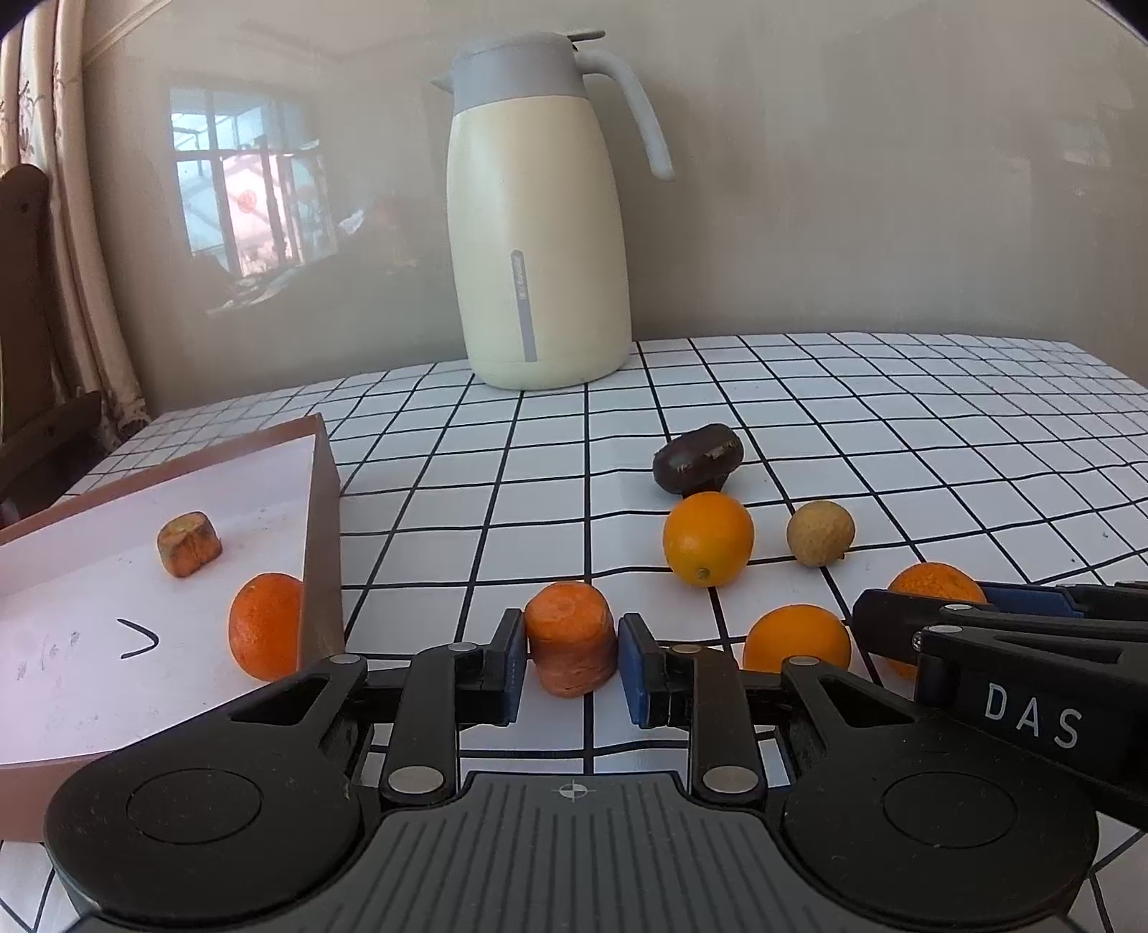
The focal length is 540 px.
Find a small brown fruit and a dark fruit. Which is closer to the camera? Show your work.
Small brown fruit: pixel (819, 532), depth ≈ 18.3 cm
Dark fruit: pixel (695, 461), depth ≈ 22.4 cm
Comparison: 18.3 < 22.4
Answer: small brown fruit
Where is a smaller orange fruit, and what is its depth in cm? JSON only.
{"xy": [265, 610], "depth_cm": 15.2}
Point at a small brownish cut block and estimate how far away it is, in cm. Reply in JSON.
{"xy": [189, 542], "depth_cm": 21.6}
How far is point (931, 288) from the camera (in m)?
0.438
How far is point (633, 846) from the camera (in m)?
0.049
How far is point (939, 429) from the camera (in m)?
0.275
